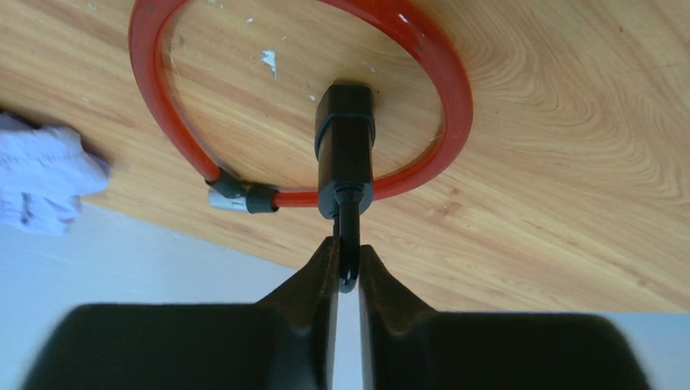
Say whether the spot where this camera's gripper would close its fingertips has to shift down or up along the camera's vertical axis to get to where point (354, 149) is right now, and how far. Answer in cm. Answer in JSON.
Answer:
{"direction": "up", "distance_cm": 3.9}

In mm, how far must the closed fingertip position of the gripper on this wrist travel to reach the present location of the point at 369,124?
52

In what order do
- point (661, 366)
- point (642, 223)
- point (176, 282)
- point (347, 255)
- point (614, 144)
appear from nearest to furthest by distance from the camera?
point (347, 255), point (614, 144), point (642, 223), point (661, 366), point (176, 282)

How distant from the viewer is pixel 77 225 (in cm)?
50.3

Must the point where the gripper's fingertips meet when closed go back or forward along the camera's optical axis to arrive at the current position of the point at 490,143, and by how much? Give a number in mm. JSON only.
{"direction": "forward", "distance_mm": 31}

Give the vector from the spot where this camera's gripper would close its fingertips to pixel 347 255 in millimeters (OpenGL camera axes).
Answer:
(-1, -3, 15)

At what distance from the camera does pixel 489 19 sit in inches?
4.67

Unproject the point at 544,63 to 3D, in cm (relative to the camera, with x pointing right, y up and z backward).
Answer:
(7.2, 5.0, -13.0)

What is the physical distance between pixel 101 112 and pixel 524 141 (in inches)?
10.75

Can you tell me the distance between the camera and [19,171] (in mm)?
268

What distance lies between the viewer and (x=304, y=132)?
0.211 meters

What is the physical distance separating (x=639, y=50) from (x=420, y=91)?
0.078m

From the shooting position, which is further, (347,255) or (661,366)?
(661,366)

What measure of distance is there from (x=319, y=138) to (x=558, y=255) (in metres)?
0.250

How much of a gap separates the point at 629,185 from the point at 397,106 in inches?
5.27

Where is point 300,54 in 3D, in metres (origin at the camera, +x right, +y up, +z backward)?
(-0.022, 0.063, -0.153)

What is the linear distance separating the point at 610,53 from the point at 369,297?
11.9cm

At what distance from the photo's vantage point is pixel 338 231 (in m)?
0.146

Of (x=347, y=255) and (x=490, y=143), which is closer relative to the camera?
(x=347, y=255)

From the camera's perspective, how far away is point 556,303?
1.470ft

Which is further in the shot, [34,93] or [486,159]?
[34,93]

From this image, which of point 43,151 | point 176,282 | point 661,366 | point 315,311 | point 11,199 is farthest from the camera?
point 176,282

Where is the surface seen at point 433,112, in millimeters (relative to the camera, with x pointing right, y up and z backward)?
(39, 41, -169)

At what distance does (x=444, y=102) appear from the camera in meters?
0.148

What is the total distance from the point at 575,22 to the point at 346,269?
0.114 meters

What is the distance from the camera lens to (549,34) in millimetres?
118

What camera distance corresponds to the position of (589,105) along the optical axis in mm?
143
